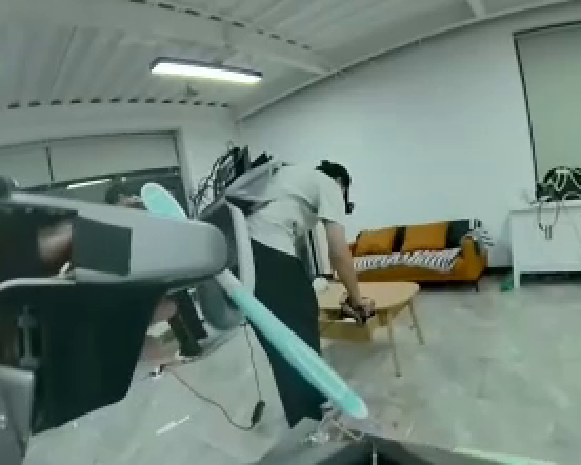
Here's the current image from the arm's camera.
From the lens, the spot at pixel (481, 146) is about 3.0 metres away.
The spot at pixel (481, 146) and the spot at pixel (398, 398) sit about 2.8 metres from each other.
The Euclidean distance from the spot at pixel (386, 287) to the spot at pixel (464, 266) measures 1.1 metres.
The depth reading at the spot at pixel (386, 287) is 2.0 metres.
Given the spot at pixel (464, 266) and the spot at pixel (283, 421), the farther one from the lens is the spot at pixel (464, 266).
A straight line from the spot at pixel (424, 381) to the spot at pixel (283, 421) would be 0.8 metres long.
